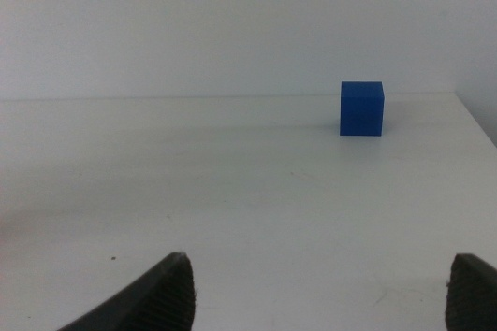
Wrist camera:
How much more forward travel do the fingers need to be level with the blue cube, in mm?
392mm
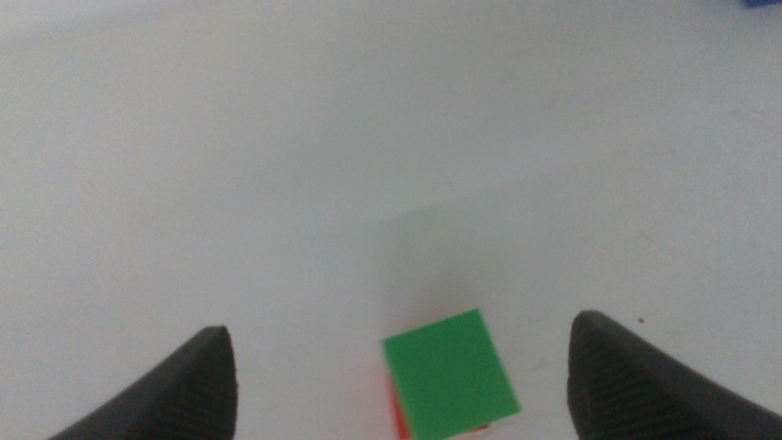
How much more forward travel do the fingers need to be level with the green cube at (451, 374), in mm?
94mm
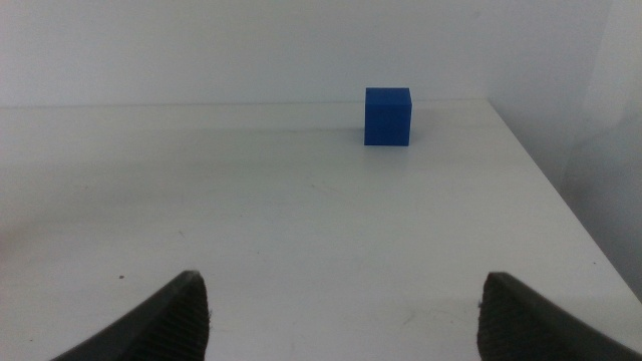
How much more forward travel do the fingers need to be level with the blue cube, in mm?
391mm
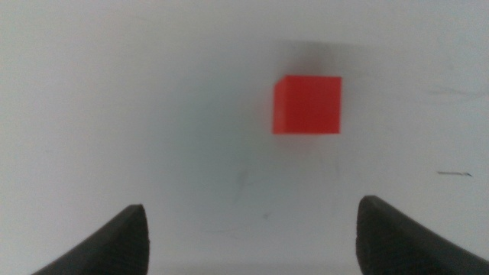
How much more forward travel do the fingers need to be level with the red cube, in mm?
165mm
